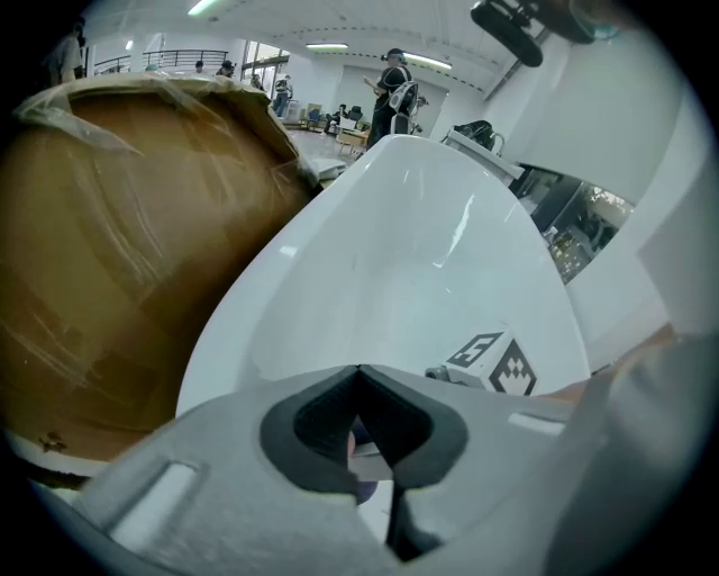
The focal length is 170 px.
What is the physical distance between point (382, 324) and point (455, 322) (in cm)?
31.5

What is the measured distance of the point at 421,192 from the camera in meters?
0.74

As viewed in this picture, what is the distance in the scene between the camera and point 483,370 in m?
0.10

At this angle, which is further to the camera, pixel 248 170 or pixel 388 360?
pixel 388 360

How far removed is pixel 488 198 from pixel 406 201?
0.41 metres

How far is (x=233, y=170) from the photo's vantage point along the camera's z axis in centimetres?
12.6

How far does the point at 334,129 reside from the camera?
353.6cm

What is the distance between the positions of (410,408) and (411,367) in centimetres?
53.7

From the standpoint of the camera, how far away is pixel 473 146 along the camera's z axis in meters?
0.72

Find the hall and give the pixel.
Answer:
[392,84]

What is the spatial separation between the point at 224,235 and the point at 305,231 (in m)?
0.08

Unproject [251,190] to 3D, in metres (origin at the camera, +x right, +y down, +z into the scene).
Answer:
(-0.119, -0.105, 0.155)

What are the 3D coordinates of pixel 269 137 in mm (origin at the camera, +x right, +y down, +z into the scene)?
(-105, -174, 147)

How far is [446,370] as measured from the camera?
0.15 meters

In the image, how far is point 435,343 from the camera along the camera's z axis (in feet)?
1.93

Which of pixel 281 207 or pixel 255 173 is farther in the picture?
pixel 281 207

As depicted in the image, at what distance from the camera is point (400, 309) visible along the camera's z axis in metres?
0.67

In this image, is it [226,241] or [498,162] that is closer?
[226,241]
